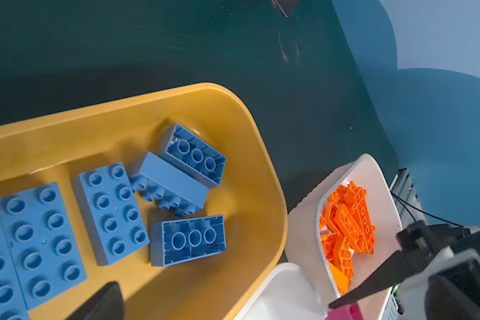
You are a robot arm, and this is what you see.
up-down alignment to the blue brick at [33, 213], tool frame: 0.04 m down.
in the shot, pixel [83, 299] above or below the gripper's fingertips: Below.
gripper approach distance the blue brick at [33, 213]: 0.08 m.
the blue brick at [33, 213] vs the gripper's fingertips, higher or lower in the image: Higher.
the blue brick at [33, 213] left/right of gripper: Left.
